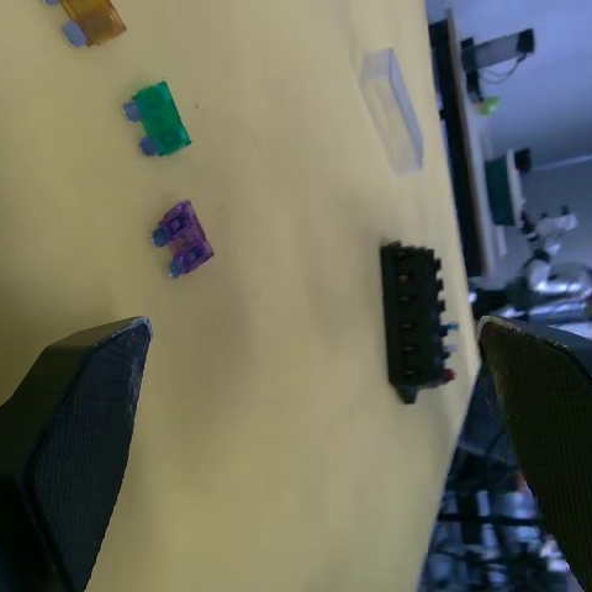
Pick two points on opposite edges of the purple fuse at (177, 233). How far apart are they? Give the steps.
Real span: about 1.8 cm
Edges: (167, 213), (195, 269)
Apparent span = sqrt((195 - 167)^2 + (269 - 213)^2) = 63 px
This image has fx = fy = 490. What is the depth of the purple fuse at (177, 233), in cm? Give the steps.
Distance = focal length * real span / apparent span = 490 * 1.8 / 63 = 14.0 cm
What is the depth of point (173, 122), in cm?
13.9
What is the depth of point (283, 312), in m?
0.191
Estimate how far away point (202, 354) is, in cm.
14.4
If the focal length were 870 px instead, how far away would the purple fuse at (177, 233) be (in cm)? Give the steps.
Distance = focal length * real span / apparent span = 870 * 1.8 / 63 = 24.9 cm
